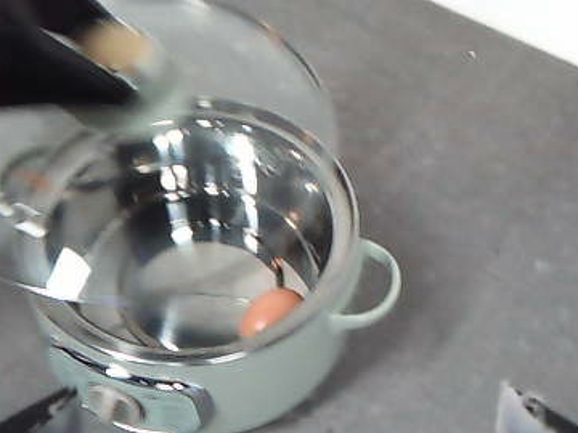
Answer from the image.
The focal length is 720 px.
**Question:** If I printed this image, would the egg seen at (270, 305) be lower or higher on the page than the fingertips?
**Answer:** Higher

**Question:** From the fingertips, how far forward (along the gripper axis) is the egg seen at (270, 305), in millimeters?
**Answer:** 354 millimeters

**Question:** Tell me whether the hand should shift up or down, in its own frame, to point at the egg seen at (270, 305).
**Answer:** Down

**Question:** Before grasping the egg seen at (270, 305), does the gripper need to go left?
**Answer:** Yes

